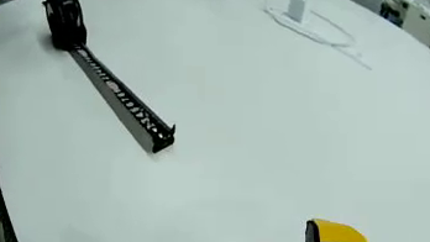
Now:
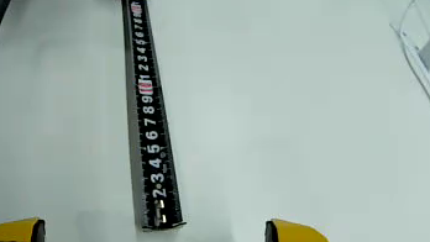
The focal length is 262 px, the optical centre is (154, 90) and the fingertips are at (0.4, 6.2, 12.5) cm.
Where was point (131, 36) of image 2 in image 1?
[93, 72]
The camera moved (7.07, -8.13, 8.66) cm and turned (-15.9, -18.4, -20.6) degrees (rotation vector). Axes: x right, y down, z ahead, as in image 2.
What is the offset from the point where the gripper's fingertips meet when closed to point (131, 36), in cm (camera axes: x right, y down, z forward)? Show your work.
Same point in image 1: (93, 72)
Lens distortion: small
Corrected for the turn = (93, 72) rotated by (15.9, 18.4, 20.6) degrees = (200, -9)
Disparity in x = 200 - 131 = 69 px
Pixels from centre = 200 - 154 = 46 px
Depth = (focal length * move right - pixels from centre * move ahead) / disparity = (262 * 7.07 - 46 * 8.66) / 69 = (1852.34 - 398.36) / 69 = 1453.98 / 69 = 21.1 cm
Right of the camera ~ -1.9 cm
Down from the camera ~ -4.5 cm
From the fingertips = (right, down, depth) - fingertips = (-1.9, -4.5, 21.1) - (0.4, 6.2, 12.5) = (-2.3, -10.7, 8.6) cm
Between the fingers? no
